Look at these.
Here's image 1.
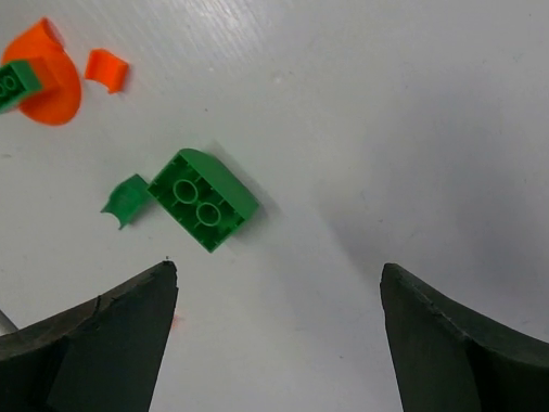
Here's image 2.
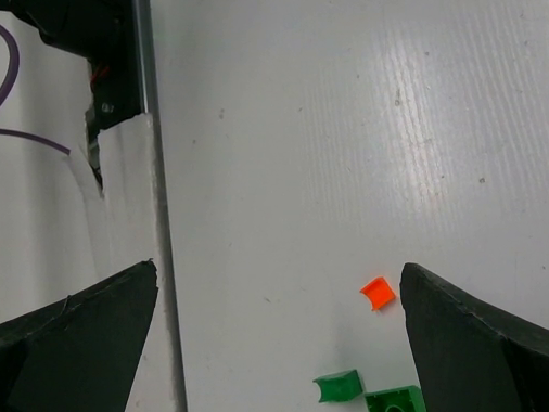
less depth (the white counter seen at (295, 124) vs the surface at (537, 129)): surface at (537, 129)
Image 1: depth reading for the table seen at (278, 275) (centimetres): 24.8
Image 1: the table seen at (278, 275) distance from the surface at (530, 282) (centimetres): 13.4
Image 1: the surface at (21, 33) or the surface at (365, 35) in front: surface at (365, 35)
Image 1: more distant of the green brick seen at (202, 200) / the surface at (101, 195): surface at (101, 195)
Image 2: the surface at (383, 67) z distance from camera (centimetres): 28.4
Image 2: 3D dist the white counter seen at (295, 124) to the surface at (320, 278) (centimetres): 11.7
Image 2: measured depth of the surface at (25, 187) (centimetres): 62.8
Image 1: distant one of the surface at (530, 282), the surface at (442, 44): surface at (530, 282)
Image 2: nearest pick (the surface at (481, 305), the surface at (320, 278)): surface at (481, 305)
